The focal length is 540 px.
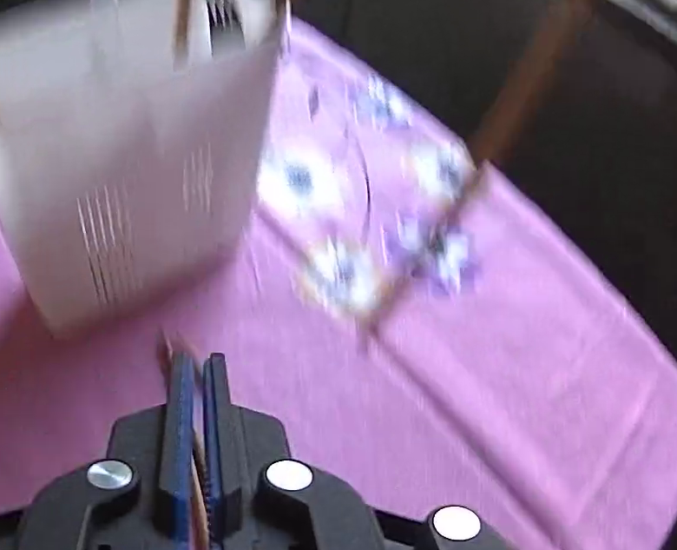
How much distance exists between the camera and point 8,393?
24.0 cm

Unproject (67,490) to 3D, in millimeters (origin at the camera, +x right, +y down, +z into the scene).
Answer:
(-40, 35, 71)

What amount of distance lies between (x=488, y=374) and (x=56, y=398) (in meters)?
0.25

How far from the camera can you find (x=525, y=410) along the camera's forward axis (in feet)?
1.04

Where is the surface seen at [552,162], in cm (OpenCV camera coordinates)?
(39.7, -19.1, 90.1)

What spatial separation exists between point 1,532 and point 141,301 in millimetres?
239

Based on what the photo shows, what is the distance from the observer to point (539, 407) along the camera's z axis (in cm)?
32.0

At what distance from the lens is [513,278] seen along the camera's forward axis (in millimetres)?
376

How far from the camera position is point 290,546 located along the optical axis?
7.5 cm

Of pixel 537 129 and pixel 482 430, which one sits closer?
pixel 482 430

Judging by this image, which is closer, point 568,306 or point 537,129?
point 568,306

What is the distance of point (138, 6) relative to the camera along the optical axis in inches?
8.28

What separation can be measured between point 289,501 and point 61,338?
23.8 cm

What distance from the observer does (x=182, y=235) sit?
0.904 feet

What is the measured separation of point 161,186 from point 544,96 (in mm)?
784

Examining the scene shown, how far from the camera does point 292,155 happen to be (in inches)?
15.56

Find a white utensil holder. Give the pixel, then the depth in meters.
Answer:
[115, 156], 0.195 meters

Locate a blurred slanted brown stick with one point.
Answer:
(531,87)

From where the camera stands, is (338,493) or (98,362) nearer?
(338,493)
